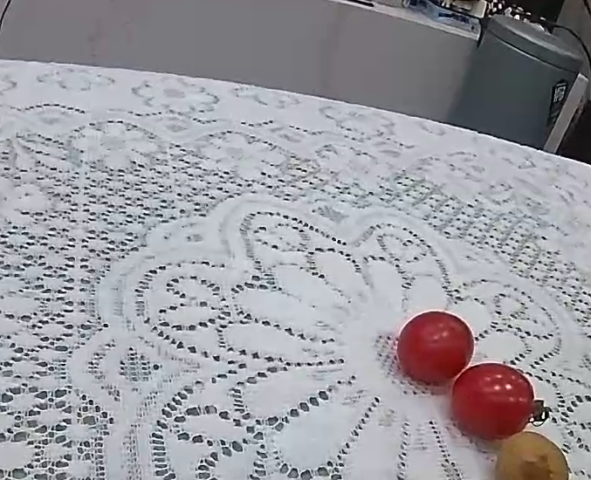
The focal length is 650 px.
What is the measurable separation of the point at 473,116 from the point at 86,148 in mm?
1374

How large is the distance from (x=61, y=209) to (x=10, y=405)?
12.5 cm

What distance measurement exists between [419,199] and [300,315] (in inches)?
6.52

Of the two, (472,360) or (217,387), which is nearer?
(217,387)

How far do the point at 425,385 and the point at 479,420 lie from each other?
3.1cm

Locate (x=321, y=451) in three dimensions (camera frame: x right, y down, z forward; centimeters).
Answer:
(0.9, 7.1, 21.3)

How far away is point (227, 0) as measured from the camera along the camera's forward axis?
4.715 feet

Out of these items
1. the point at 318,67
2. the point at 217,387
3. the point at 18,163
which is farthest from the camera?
the point at 318,67

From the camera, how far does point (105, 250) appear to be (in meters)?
0.28

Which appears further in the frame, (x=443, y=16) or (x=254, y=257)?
(x=443, y=16)

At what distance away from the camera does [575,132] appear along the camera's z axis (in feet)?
6.26

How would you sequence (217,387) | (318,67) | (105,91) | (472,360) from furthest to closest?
(318,67) → (105,91) → (472,360) → (217,387)

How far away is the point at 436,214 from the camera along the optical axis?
15.55 inches

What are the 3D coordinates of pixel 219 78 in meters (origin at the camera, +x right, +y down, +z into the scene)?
(-0.178, -0.394, 1.536)

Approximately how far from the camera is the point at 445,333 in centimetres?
25.0

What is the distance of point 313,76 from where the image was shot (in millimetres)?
1591

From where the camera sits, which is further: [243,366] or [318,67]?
[318,67]

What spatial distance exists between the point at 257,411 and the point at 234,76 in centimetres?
140.5

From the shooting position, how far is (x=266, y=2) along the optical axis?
1.46 m

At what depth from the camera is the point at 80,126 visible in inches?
14.75

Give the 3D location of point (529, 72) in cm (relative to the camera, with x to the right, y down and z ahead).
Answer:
(54.2, -41.0, 143.6)

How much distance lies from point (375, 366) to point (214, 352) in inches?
2.58

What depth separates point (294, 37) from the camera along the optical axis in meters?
1.52
